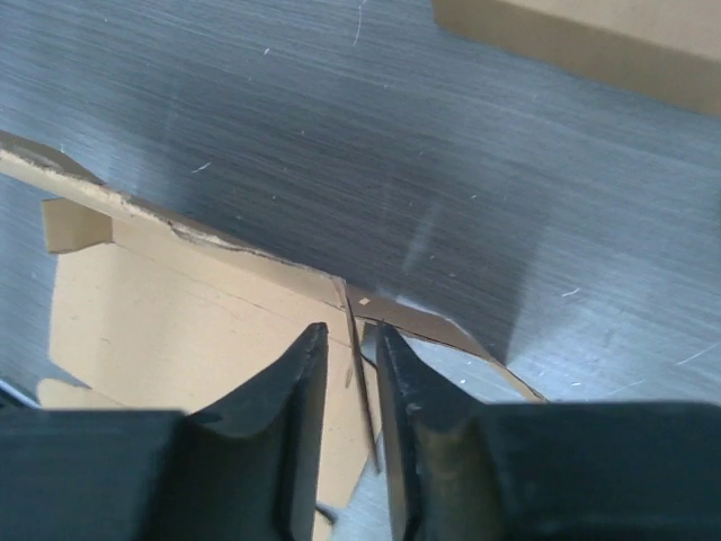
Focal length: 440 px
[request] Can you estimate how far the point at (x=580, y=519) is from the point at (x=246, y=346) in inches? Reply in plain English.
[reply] It's about 16.2 in.
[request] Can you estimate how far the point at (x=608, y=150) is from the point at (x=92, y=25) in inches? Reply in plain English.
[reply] It's about 19.0 in.
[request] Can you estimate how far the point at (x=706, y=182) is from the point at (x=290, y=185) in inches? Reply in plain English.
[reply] It's about 12.2 in.
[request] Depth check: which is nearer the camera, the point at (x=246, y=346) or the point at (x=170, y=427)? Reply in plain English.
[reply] I'd say the point at (x=170, y=427).
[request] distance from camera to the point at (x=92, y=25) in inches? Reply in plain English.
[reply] Maybe 17.1 in.
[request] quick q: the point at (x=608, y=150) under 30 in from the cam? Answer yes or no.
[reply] Yes.
